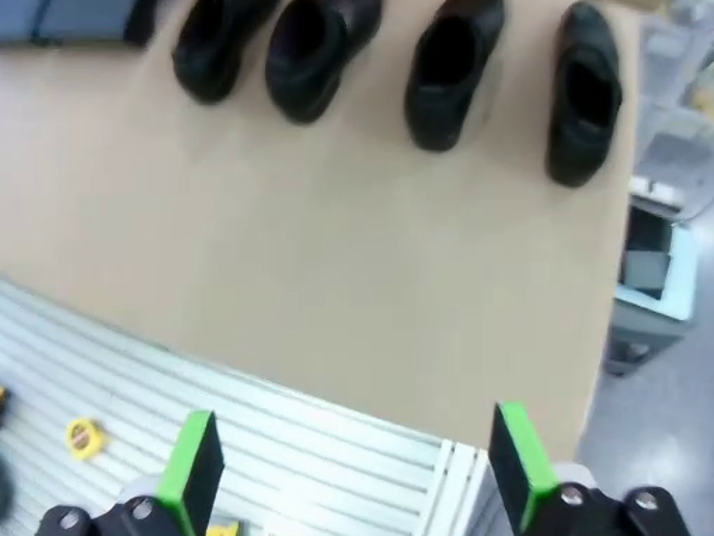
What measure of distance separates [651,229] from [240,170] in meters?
0.826

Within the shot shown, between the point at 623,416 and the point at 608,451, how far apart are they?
10.8 cm

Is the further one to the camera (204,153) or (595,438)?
(595,438)

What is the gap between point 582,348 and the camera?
1.576ft

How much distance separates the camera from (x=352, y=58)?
1.998 feet

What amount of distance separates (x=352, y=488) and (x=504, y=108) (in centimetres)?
50.1

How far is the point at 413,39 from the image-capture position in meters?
0.605

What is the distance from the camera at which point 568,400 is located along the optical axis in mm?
469

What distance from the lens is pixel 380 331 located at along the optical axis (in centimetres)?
51.8

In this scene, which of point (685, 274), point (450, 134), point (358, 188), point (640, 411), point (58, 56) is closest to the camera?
point (450, 134)

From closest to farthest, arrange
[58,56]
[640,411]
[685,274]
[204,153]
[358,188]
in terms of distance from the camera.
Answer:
[358,188], [204,153], [58,56], [685,274], [640,411]

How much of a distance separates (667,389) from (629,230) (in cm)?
61.8

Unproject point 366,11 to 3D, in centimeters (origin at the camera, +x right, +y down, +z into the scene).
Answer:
(1.3, -31.7, 57.7)

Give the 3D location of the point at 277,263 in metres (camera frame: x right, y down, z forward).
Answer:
(-0.088, -0.005, 0.555)

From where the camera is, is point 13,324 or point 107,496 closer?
point 107,496

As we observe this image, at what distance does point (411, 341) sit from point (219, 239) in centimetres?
24.8

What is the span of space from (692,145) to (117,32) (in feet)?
5.539

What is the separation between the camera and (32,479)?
676 mm

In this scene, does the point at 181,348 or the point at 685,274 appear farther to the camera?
the point at 685,274

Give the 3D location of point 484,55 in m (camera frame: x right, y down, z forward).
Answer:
(0.132, -0.219, 0.485)

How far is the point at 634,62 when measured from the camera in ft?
1.807

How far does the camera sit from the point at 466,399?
19.15 inches

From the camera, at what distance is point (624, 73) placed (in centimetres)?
54.8
